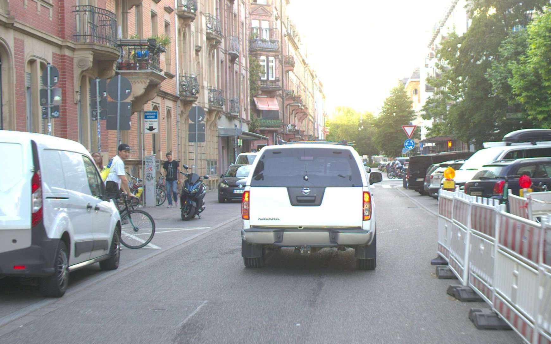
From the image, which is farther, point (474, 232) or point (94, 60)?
point (94, 60)

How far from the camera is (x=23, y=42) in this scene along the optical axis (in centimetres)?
2384

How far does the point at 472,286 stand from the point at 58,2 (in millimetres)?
16969

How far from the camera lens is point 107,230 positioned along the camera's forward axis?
13860 mm

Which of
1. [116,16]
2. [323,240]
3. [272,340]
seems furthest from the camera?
[116,16]

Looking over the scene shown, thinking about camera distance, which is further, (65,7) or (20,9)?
(65,7)

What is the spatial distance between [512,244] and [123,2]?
82.9ft

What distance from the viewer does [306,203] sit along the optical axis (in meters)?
14.1

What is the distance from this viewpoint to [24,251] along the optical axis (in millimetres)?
11165

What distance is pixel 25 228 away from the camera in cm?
1115

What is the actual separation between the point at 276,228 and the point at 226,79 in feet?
145

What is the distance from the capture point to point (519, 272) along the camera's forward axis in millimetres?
9156

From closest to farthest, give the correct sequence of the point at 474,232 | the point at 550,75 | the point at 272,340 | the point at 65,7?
the point at 272,340 < the point at 474,232 < the point at 65,7 < the point at 550,75

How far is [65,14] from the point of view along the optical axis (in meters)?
27.2

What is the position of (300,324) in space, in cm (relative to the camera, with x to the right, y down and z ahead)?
(24, 143, 1017)

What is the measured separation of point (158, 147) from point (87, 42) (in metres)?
11.1

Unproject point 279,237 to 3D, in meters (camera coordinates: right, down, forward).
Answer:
(0.06, 0.84, 14.03)

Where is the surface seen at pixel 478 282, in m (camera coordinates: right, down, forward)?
(2.23, 1.21, 11.87)

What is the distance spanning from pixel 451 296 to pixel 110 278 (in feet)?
14.2

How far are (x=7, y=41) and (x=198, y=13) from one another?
23615 mm

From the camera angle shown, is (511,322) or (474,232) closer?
(511,322)

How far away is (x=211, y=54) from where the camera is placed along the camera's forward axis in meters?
52.0

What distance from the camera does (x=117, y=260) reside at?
48.1ft
